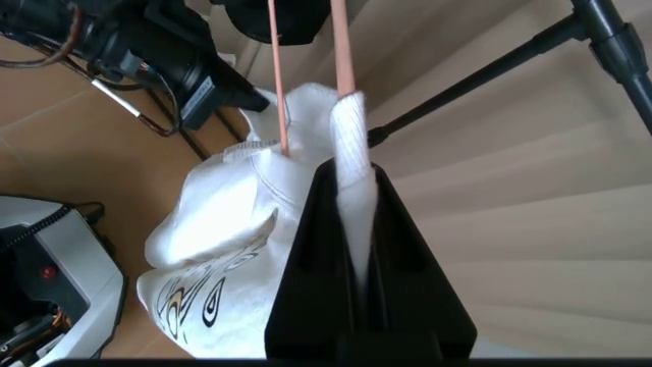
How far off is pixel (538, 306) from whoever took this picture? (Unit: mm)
approx. 948 mm
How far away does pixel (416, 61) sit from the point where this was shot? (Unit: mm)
approx. 763 mm
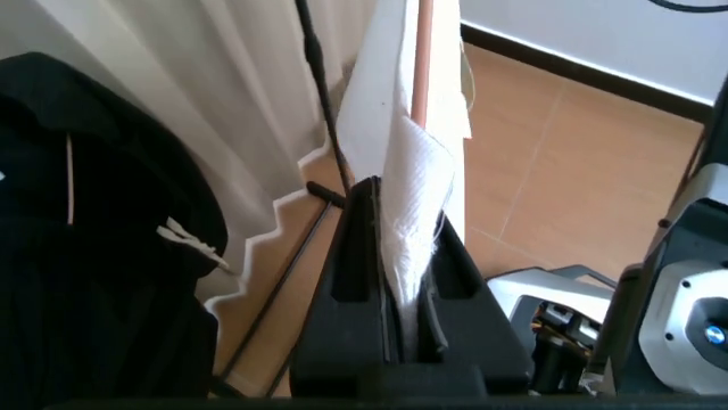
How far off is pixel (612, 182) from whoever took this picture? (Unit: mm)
approx. 1315 mm
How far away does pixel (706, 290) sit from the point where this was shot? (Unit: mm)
approx. 374 mm
